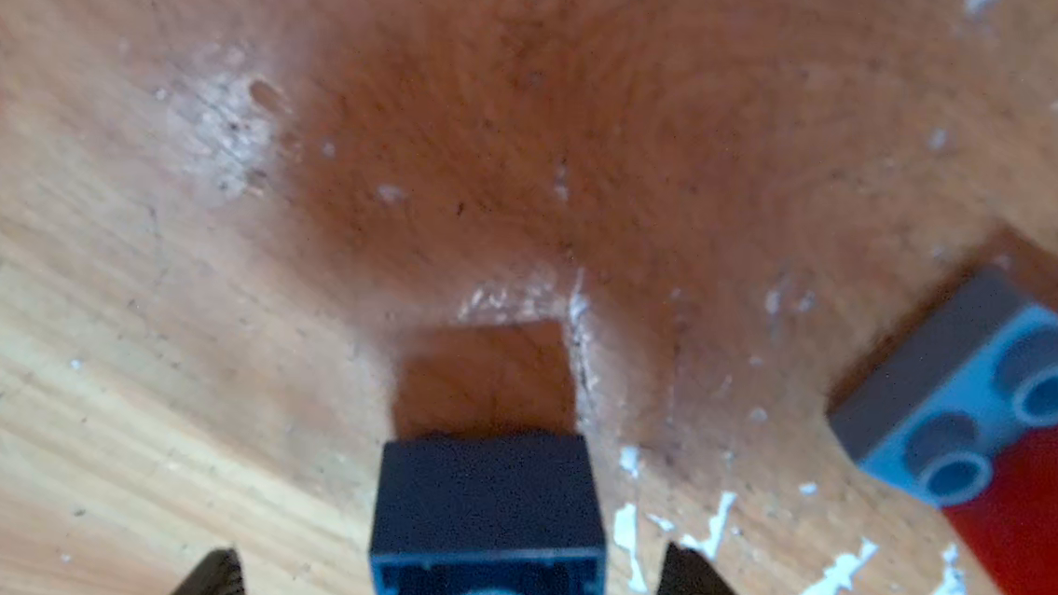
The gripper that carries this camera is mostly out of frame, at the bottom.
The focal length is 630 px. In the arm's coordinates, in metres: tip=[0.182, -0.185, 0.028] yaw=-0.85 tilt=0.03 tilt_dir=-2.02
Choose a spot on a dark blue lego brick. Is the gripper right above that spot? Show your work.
Dark blue lego brick: at (485, 525)
Spot straight below the gripper: (443, 577)
Error right in the picture: about 0.005 m
Error up in the picture: about 0.015 m
Picture right, in the arm's axes = (cos(yaw), sin(yaw)) = (cos(-0.85), sin(-0.85)) = (0.660, -0.751)
Picture up, in the arm's axes = (-sin(yaw), cos(yaw)) = (0.751, 0.660)
Move = error right * picture right + error up * picture up = 0.005 * (0.660, -0.751) + 0.015 * (0.751, 0.660) = (0.015, 0.006) m
Goal = tip + move = (0.182, -0.185) + (0.015, 0.006) = (0.197, -0.179) m
Distance to move = sqrt(0.015^2 + 0.006^2) = 0.016 m
Lined up (within 0.02 m)? 0.016 < 0.02, so yes
